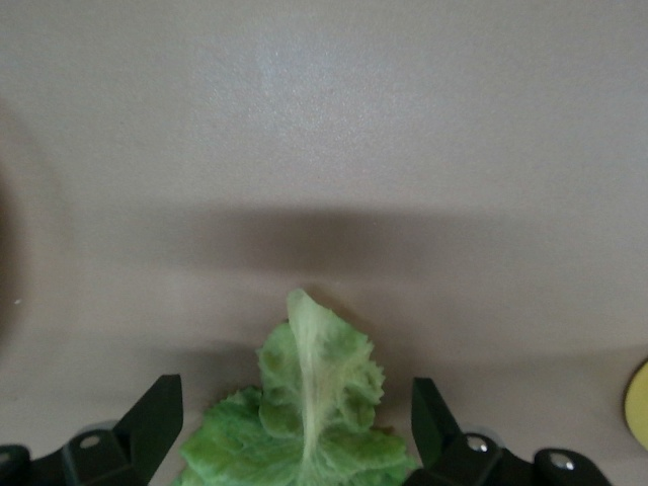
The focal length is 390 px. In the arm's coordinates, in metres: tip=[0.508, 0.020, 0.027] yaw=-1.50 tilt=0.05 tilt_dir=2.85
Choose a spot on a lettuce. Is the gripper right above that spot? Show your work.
Lettuce: pixel (300, 430)
Spot straight below the gripper: (302, 372)
Offset right in the picture ≈ -0.002 m
Offset up in the picture ≈ -0.034 m
Picture right, in the arm's axes = (cos(yaw), sin(yaw)) = (cos(-1.50), sin(-1.50)) = (0.071, -0.997)
Picture up, in the arm's axes = (-sin(yaw), cos(yaw)) = (0.997, 0.071)
Move = offset right × picture right + offset up × picture up = -0.002 × (0.071, -0.997) + (-0.034) × (0.997, 0.071) = (-0.034, 0.000) m
Target = tip + move = (0.508, 0.020) + (-0.034, 0.000) = (0.474, 0.020) m
Length of the move = √((-0.034)² + 0.000²) = 0.034 m
Lined up (within 0.02 m)? 0.034 ≥ 0.02, so no
